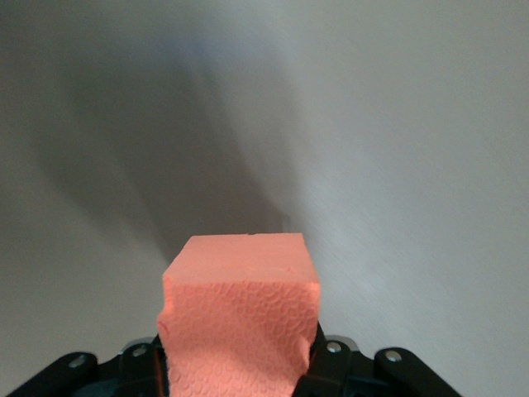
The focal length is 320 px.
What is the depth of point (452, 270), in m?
0.201
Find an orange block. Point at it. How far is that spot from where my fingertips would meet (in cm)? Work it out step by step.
Where the fingertips would meet: at (245, 316), depth: about 16.4 cm
Orange block: at (237, 318), depth: about 11.6 cm
Forward = object depth - fingertip depth = 11.6 - 16.4 = -4.8 cm
Right of the fingertips: about 0.0 cm
Down from the fingertips: about -1.7 cm
Total distance = sqrt(forward^2 + right^2 + down^2) = sqrt((-4.8)^2 + 0.0^2 + (-1.7)^2) = 5.1 cm
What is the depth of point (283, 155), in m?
0.191
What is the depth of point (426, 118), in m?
0.187
